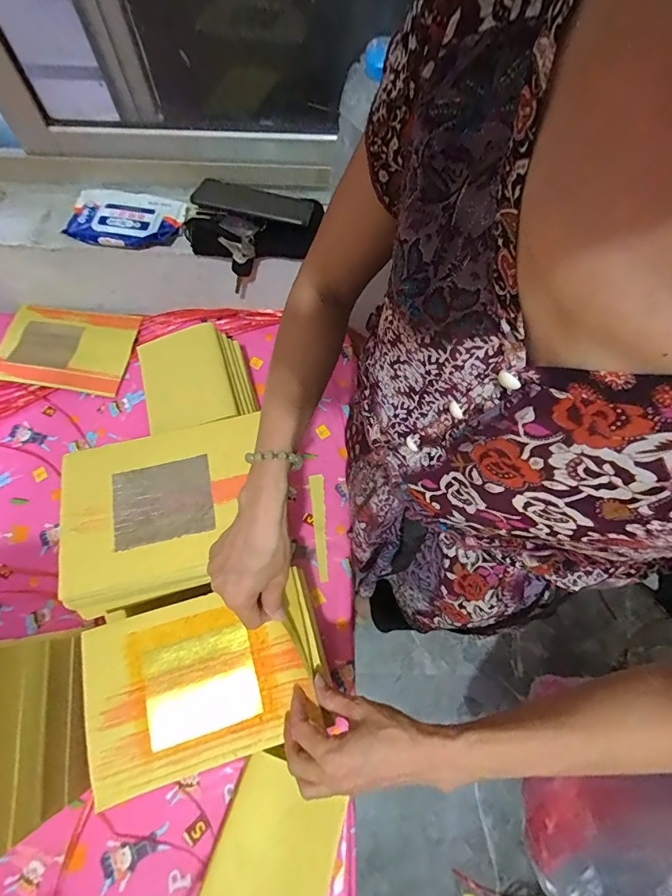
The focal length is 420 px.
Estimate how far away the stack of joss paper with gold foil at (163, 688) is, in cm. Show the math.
Endpoints: (84, 721), (324, 656)
Real span ≈ 25.8 cm
Apparent span = sqrt((324 - 84)^2 + (721 - 656)^2) = 249 px
Distance from the camera = focal length * real span / apparent span = 420 * 25.8 / 249 = 43.5 cm
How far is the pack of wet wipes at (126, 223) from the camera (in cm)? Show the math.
Endpoints: (72, 213), (182, 227)
Real span ≈ 16.9 cm
Apparent span = sqrt((182 - 72)^2 + (227 - 213)^2) = 111 px
Distance from the camera = focal length * real span / apparent span = 420 * 16.9 / 111 = 63.9 cm
